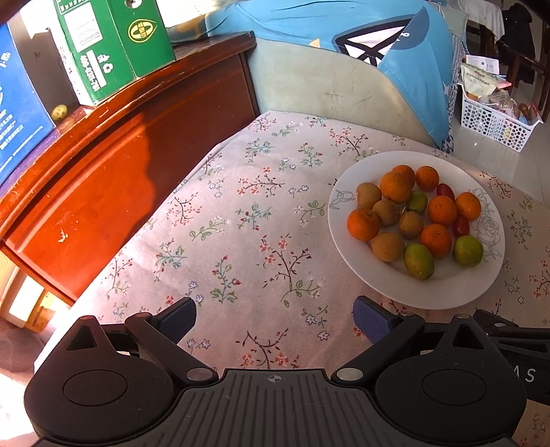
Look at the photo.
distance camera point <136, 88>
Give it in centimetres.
around 22.5 cm

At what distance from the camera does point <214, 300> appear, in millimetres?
around 239 mm

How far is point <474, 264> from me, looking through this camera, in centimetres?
around 18.7 cm

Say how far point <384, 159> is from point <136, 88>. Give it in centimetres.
around 30.8 cm

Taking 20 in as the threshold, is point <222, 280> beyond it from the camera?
no

